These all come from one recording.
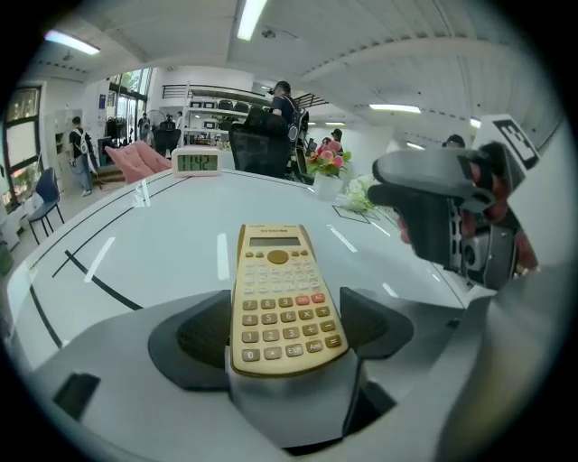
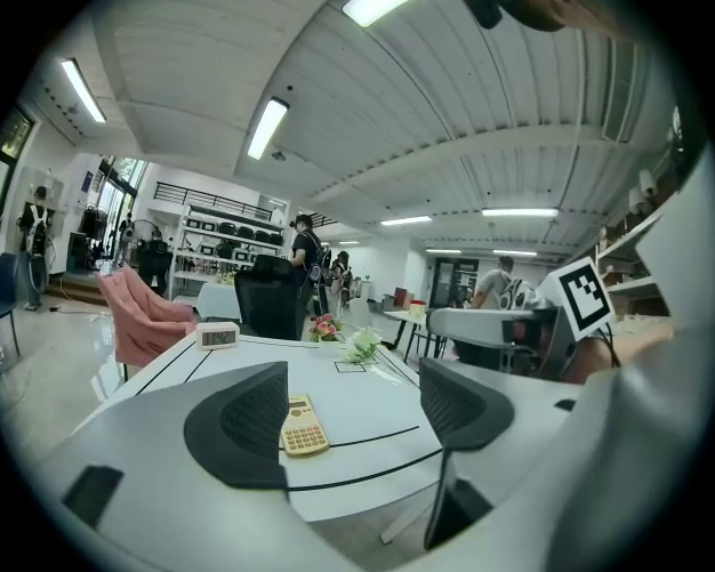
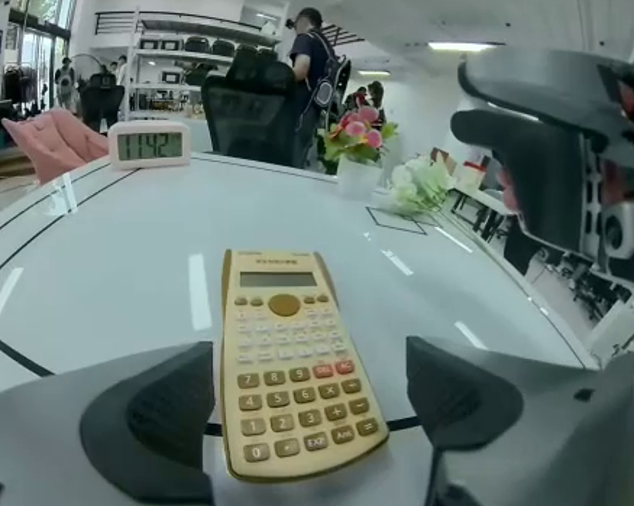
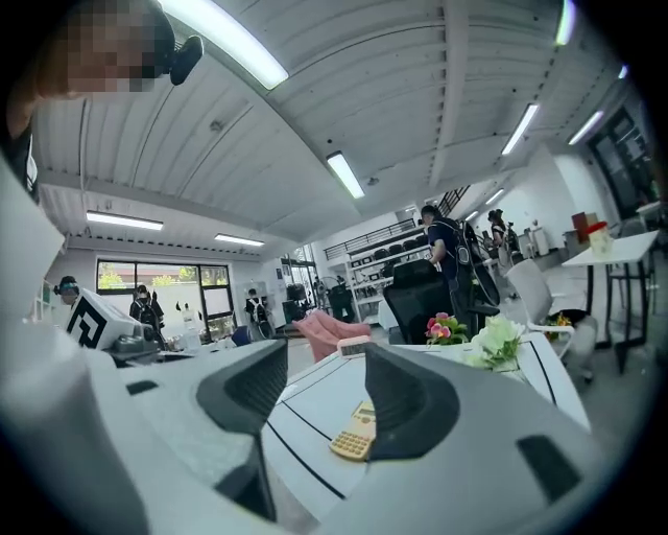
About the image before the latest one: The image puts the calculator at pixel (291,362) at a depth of 4.2 inches.
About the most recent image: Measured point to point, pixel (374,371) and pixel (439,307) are 47.8 inches apart.
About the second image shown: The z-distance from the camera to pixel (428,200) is 122.8 inches.
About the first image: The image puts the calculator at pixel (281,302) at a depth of 3.5 inches.
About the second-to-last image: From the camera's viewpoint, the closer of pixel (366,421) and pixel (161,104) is pixel (366,421).
